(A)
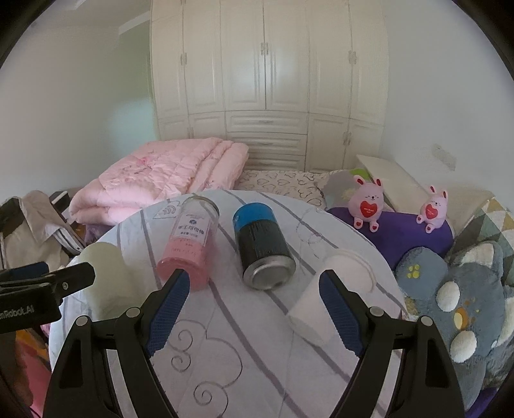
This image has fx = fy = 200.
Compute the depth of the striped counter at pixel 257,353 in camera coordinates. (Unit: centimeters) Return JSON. {"estimate_cm": 17.3}
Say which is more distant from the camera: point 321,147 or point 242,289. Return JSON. {"estimate": "point 321,147"}
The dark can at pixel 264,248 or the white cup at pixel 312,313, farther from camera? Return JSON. {"estimate": "dark can"}
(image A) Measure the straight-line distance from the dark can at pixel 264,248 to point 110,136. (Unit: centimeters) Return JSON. {"estimate_cm": 307.3}
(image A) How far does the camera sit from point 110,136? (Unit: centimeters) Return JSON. {"estimate_cm": 211.9}
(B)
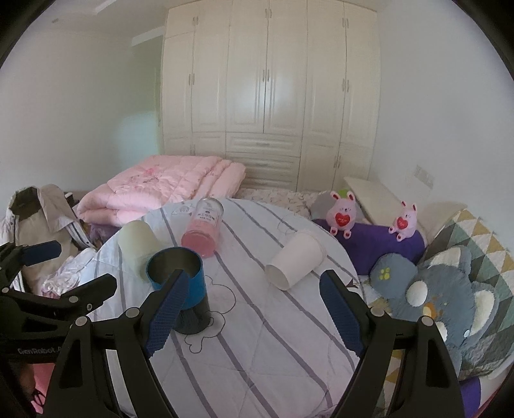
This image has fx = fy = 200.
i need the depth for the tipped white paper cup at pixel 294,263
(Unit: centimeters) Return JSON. {"estimate_cm": 29.1}
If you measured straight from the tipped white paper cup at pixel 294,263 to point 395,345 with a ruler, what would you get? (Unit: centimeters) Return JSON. {"estimate_cm": 23.6}
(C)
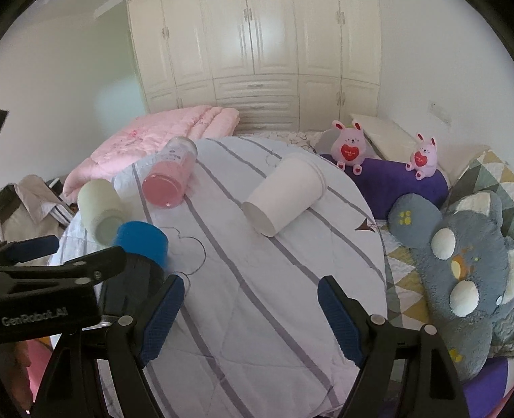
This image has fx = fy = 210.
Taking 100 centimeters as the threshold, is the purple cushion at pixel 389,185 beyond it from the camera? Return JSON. {"estimate": false}
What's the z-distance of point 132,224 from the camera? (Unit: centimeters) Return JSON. {"estimate_cm": 18.9}
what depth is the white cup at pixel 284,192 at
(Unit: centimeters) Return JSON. {"estimate_cm": 22.5}
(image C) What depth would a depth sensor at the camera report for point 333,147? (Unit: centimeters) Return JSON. {"estimate_cm": 61.4}
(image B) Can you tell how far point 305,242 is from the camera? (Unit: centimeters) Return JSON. {"estimate_cm": 31.3}
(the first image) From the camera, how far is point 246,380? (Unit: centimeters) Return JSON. {"estimate_cm": 14.8}
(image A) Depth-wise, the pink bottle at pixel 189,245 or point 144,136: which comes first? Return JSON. {"estimate": "pink bottle at pixel 189,245"}
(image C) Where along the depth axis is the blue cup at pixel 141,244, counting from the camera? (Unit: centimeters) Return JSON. {"estimate_cm": 17.6}
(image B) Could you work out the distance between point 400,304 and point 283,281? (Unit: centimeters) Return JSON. {"estimate_cm": 57.3}
